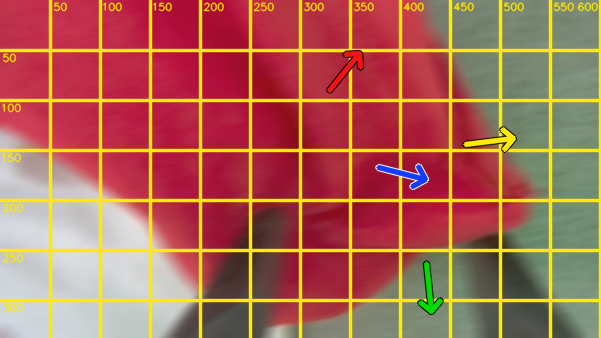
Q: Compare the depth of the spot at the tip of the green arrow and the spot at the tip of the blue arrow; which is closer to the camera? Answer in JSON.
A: {"estimate": "spot at the tip of the blue arrow"}
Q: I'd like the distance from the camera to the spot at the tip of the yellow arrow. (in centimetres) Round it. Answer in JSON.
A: {"estimate_cm": 10}
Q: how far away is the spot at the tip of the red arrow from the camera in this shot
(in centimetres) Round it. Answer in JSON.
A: {"estimate_cm": 10}
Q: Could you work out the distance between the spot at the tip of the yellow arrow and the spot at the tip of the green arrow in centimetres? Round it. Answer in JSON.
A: {"estimate_cm": 6}
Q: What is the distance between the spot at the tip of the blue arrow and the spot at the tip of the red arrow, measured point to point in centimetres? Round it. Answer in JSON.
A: {"estimate_cm": 3}
